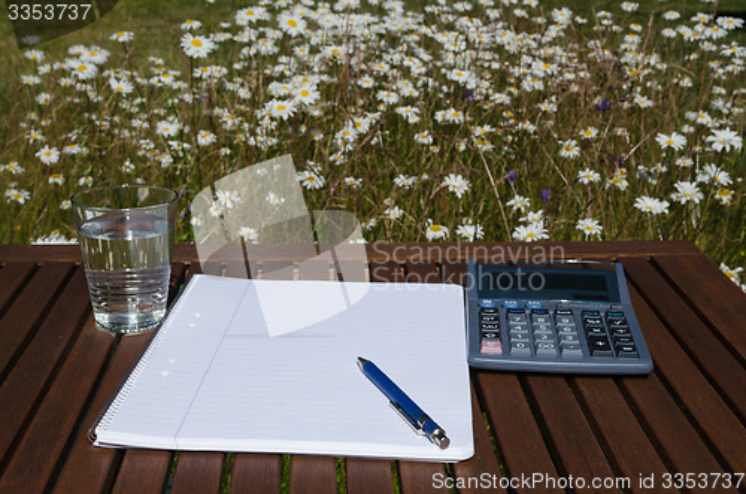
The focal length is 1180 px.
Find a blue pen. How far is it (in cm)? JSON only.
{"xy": [405, 405], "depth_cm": 72.9}
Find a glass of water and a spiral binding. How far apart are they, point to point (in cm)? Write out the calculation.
Glass of water: pixel (126, 252), depth ~ 81.9 cm
Spiral binding: pixel (133, 375), depth ~ 76.4 cm
Gap across the image ~ 8.0 cm
Depth gap = 81.9 - 76.4 = 5.5 cm
Straight-line distance = sqrt(gap across the image**2 + depth gap**2) = sqrt(8.0**2 + 5.5**2) = 9.7 cm
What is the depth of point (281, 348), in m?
0.803
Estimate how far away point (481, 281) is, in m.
0.878
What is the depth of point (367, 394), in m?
0.749
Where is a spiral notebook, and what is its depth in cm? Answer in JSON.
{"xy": [297, 370], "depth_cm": 77.3}
